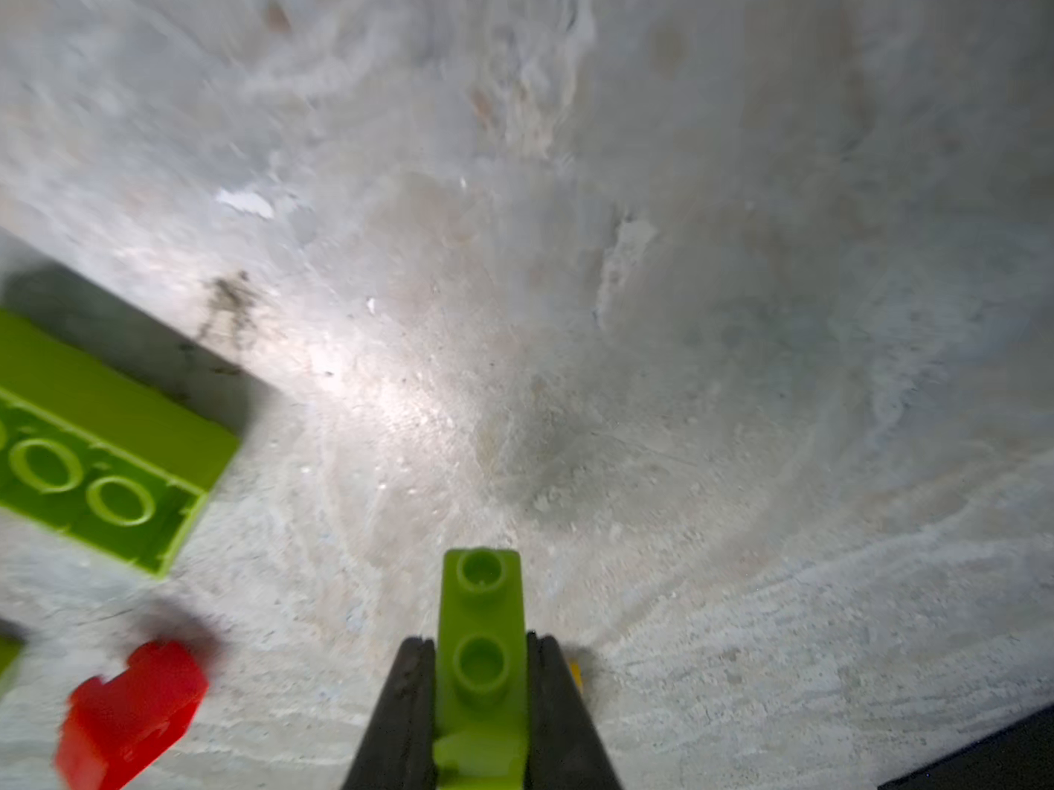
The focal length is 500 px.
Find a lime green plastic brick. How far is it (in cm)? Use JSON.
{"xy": [5, 416], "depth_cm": 10.8}
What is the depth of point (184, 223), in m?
0.11
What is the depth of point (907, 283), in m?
0.11
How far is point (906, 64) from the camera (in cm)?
9.4
